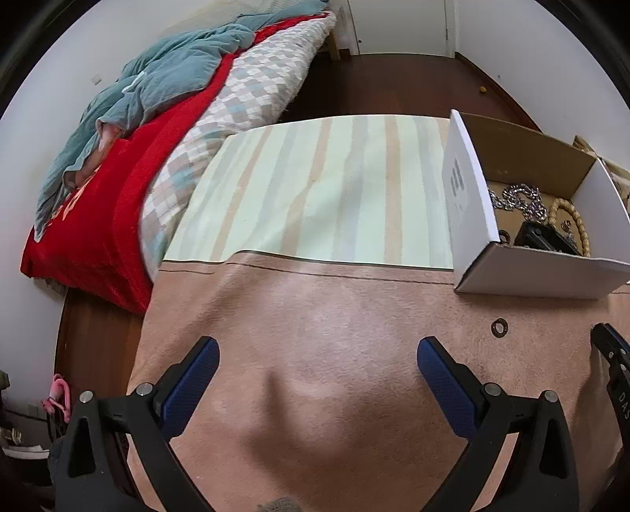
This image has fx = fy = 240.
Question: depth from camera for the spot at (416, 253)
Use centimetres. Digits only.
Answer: 17.0

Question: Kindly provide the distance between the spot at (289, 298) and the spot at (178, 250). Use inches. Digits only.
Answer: 5.6

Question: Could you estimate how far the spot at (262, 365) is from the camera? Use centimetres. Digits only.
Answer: 16.0

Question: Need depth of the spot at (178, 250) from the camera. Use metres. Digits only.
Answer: 0.227

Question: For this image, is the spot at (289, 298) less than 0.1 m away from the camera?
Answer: no

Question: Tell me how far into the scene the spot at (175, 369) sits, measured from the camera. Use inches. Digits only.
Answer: 3.1

